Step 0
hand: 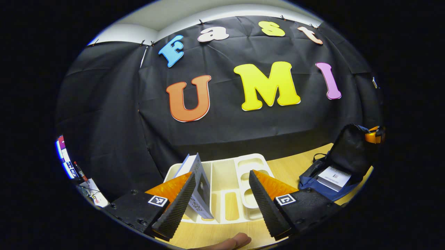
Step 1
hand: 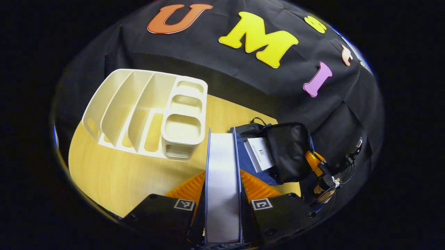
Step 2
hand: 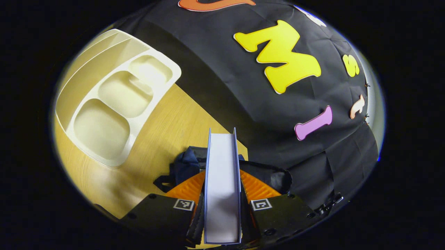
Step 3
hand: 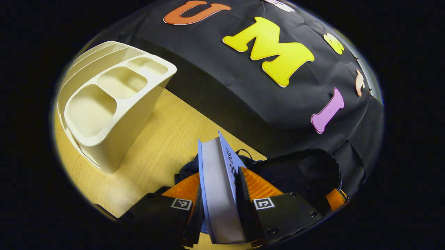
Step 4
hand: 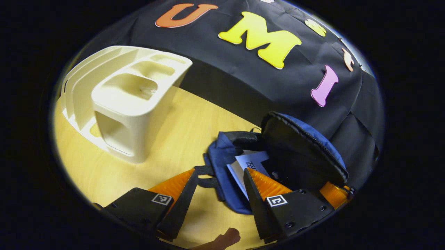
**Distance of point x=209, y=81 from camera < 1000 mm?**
yes

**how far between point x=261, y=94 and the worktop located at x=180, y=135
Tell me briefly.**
roughly 402 mm

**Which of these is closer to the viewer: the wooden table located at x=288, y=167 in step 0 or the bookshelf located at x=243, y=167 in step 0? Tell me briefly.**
The nearer one is the bookshelf.

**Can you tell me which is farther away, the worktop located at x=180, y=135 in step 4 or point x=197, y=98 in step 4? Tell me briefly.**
Point x=197, y=98 in step 4, I'd say.

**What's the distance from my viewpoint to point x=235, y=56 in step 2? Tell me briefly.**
It's roughly 334 mm from the lens.

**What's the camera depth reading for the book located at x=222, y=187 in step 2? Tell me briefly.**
97 mm from the camera.

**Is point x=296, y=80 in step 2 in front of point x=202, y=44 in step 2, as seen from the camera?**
no

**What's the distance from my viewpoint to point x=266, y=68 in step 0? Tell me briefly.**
It's 497 mm away.

